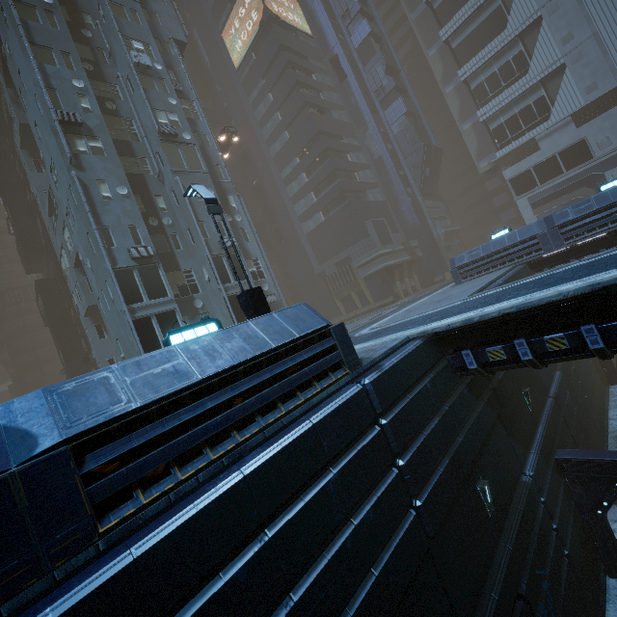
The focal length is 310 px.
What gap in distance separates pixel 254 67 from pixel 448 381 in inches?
1948

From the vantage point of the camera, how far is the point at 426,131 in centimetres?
4409

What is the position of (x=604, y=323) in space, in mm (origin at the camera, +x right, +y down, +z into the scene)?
(6366, 321, 6625)

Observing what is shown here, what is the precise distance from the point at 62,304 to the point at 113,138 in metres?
16.7

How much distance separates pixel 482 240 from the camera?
57.3m

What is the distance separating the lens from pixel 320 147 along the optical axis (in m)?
37.9

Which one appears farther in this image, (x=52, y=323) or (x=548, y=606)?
(x=52, y=323)

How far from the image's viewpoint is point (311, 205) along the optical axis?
41031 mm

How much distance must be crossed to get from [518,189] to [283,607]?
48.4 meters

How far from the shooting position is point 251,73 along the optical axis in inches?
1679

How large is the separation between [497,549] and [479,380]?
459 centimetres

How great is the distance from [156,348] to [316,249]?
93.9 ft

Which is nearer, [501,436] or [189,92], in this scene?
[501,436]

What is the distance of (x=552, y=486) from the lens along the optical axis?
447 inches

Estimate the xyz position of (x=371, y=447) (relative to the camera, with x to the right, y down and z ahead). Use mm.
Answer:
(1274, 2810, 6223)

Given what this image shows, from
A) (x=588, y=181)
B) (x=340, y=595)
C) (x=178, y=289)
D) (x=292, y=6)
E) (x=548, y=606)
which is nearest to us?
(x=340, y=595)

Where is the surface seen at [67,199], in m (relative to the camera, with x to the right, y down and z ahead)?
(-14.85, -6.73, 18.97)

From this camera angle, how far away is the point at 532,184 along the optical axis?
3828 centimetres

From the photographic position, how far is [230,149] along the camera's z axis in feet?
145

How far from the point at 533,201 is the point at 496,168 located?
9.29 meters

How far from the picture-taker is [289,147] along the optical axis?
135 ft

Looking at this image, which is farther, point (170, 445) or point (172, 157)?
point (172, 157)

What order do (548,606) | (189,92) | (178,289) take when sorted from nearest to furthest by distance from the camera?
(548,606), (178,289), (189,92)
